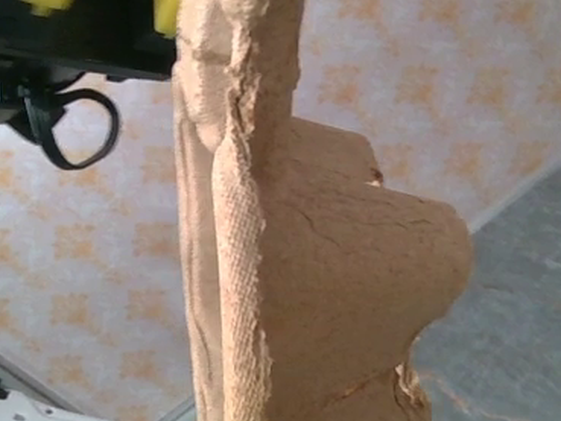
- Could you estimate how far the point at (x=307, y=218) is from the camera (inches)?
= 3.8
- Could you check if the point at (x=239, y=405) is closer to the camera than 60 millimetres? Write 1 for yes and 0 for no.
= 0
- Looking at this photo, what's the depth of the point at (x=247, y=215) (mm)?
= 73
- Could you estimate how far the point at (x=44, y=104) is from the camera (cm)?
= 25.4
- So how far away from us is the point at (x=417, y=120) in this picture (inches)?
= 29.0
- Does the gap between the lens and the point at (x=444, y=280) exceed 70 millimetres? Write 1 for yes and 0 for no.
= 1
